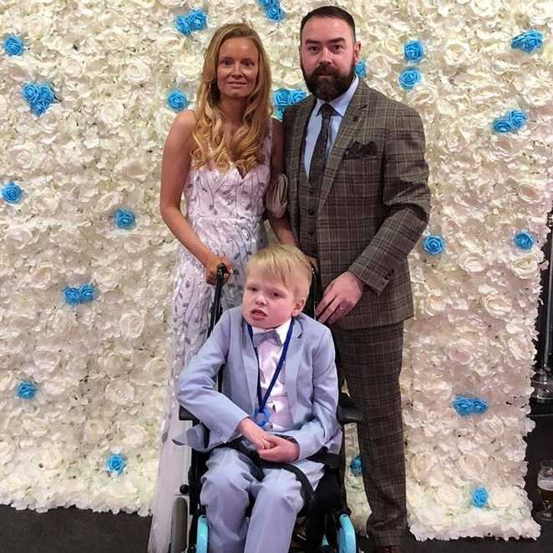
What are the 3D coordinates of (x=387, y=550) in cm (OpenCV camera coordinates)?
(49, 122, 288)

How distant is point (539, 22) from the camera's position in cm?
292

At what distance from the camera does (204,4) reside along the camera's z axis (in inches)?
120

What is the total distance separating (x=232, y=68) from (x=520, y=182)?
1452 mm

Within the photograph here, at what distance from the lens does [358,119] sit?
8.33 feet

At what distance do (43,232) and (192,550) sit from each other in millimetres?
1807

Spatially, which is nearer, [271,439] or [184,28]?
[271,439]

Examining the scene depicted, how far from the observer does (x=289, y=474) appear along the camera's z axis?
2.03m

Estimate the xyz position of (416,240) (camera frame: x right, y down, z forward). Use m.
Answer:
(0.55, -0.14, 2.55)

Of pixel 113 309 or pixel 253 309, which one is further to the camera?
pixel 113 309

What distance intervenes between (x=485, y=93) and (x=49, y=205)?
7.05ft

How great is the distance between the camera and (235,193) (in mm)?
2615

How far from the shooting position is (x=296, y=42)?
306cm

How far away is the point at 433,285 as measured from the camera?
3.17m

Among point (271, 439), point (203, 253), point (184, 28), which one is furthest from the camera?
point (184, 28)

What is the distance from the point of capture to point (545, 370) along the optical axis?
173 inches

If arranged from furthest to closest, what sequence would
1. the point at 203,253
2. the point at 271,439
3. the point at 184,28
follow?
1. the point at 184,28
2. the point at 203,253
3. the point at 271,439

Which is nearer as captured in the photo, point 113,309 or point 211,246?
point 211,246

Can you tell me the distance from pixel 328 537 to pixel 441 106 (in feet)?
6.42

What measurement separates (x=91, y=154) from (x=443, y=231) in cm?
174

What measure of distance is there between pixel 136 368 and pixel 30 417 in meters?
0.64

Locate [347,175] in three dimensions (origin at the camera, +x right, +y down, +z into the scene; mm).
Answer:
(276, -394, 2531)

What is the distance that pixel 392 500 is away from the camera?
289 centimetres
